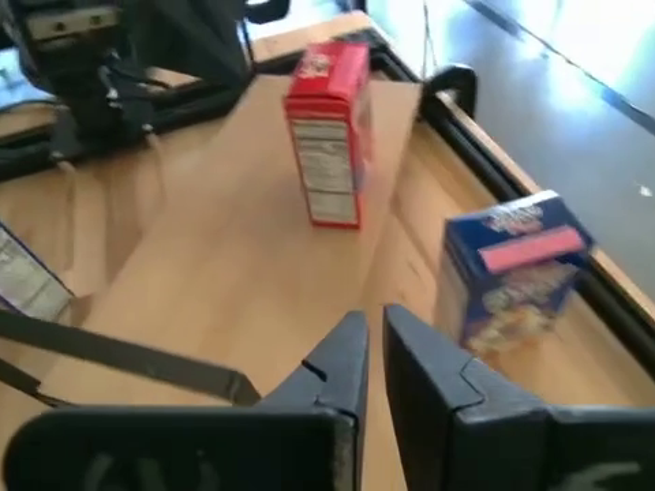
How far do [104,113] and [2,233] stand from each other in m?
0.235

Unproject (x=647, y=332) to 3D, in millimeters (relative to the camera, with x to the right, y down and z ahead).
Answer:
(228, 62, 310)

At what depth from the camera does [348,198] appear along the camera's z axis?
331 mm

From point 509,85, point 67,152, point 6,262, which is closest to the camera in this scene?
point 6,262

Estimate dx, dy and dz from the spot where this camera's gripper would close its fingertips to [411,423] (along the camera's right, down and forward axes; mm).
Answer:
(3, 13, -31)

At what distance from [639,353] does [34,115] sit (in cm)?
73.9

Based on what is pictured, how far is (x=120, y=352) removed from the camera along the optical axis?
0.158 meters

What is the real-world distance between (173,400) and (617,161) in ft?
5.960

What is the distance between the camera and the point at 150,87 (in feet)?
1.912

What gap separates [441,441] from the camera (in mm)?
62

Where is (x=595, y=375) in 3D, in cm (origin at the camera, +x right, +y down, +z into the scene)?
(18.9, 9.2, 30.8)

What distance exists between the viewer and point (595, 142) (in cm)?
169.1

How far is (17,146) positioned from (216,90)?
260 mm

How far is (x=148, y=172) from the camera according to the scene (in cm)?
51.5

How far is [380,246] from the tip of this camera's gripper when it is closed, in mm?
299

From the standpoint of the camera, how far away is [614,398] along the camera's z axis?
0.297m

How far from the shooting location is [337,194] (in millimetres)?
329

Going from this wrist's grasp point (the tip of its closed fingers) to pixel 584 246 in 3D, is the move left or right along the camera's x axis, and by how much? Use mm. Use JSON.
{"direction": "right", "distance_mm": 126}

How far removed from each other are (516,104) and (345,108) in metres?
1.898

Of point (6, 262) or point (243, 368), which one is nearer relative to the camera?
point (243, 368)

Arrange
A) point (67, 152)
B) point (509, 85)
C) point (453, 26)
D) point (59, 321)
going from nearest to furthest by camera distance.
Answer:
point (59, 321), point (67, 152), point (509, 85), point (453, 26)

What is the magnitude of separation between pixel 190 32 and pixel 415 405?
250 mm

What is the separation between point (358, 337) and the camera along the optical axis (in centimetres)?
8.4

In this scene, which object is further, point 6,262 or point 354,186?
point 6,262

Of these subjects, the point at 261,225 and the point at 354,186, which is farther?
the point at 261,225

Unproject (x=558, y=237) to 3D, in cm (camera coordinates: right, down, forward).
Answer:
(12.5, -0.4, 23.7)

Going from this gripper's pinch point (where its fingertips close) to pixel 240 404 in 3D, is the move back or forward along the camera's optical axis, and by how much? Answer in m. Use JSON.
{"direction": "forward", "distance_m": 0.039}
